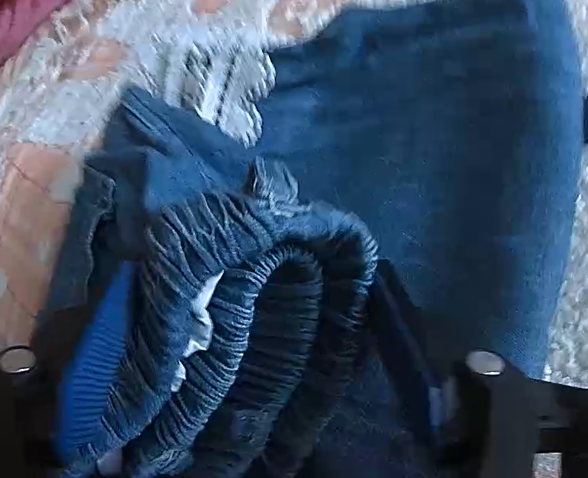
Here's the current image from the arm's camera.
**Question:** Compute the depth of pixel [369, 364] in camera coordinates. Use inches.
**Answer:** 5.1 in.

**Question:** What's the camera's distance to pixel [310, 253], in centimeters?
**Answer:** 11.4 cm.

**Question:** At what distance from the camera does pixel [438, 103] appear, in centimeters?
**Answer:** 14.3 cm.

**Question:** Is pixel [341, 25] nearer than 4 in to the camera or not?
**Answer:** No.

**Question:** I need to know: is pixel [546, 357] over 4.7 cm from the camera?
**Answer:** Yes.

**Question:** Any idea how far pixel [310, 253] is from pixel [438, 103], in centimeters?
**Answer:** 6.9 cm.

